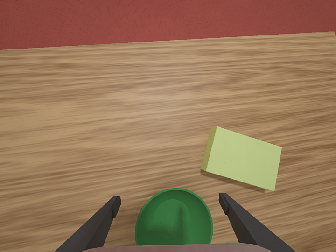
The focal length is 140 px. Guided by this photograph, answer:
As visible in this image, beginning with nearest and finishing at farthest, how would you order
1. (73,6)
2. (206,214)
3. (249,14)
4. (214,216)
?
(206,214), (214,216), (73,6), (249,14)

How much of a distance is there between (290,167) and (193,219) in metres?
0.224

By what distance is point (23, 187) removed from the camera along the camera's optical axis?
0.231 m

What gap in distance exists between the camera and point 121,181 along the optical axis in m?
0.250

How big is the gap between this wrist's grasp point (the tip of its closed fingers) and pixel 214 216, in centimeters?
19.3

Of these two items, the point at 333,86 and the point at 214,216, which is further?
the point at 333,86

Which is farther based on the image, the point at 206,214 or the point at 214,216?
the point at 214,216

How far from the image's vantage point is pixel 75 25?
1187 mm

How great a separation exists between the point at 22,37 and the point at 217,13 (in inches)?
66.24

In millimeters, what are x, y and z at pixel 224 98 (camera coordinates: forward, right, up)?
(292, 114, 56)

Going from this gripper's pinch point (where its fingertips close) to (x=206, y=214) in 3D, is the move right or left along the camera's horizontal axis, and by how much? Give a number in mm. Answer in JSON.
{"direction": "right", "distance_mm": 61}

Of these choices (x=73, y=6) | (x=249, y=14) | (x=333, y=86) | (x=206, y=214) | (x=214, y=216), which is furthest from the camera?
(x=249, y=14)

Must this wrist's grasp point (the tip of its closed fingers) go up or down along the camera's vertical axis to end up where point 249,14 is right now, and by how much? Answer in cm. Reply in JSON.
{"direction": "up", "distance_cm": 115.4}

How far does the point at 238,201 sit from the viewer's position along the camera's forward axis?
0.886 ft

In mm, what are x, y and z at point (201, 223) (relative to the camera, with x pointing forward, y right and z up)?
(240, 56, -163)

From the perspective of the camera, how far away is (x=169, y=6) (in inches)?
51.66

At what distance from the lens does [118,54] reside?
27.6 cm

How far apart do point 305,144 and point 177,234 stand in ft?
1.028

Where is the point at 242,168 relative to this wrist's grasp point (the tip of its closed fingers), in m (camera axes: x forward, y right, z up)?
(0.128, 0.128, -0.012)

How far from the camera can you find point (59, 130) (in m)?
0.248

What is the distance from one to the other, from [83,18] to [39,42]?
393 millimetres

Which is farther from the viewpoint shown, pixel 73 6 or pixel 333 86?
pixel 73 6

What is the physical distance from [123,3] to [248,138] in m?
1.580

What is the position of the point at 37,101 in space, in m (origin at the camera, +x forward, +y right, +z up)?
(0.249, -0.227, 0.043)

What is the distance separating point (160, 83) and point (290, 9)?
6.812ft

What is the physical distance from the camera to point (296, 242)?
0.274 meters

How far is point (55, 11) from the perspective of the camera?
1181 mm
